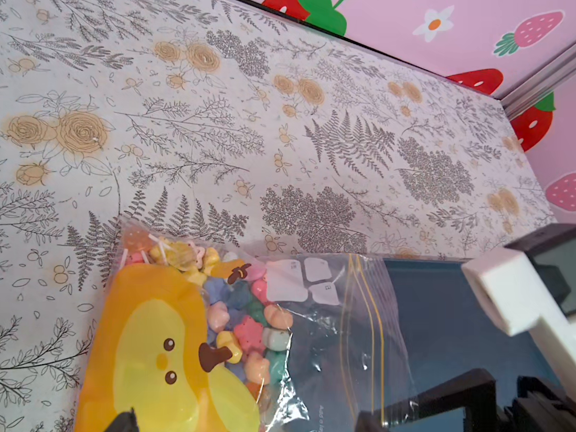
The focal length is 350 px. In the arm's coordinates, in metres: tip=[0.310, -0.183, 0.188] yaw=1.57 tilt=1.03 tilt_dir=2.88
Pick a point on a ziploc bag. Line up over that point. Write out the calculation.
Ziploc bag: pixel (245, 350)
Going straight down, the gripper lands at: (159, 429)
Offset right in the image ≈ 0.050 m
Offset up in the image ≈ 0.042 m
Image right, in the arm's axes = (cos(yaw), sin(yaw)) = (cos(1.57), sin(1.57)) = (0.001, 1.000)
Image up, in the arm's axes = (-sin(yaw), cos(yaw)) = (-1.000, 0.001)
Move = offset right × image right + offset up × image up = 0.050 × (0.001, 1.000) + 0.042 × (-1.000, 0.001) = (-0.042, 0.050) m
Target = tip + move = (0.310, -0.183) + (-0.042, 0.050) = (0.268, -0.133) m
Length of the move = √((-0.042)² + 0.050²) = 0.065 m
Lined up before the move (within 0.02 m)? 0.065 ≥ 0.02, so no
